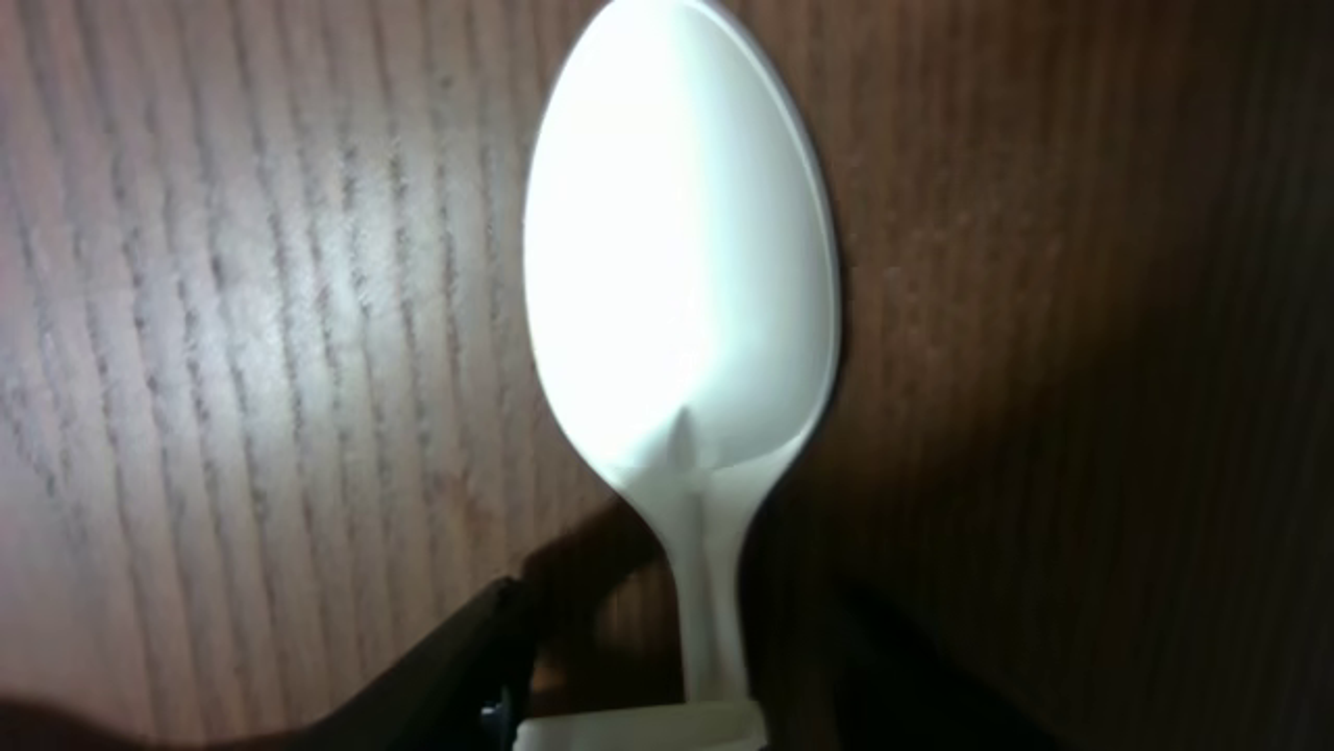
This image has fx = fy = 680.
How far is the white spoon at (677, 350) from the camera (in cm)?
8.6
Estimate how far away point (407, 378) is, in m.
0.090
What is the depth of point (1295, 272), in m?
0.081
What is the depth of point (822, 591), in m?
0.096
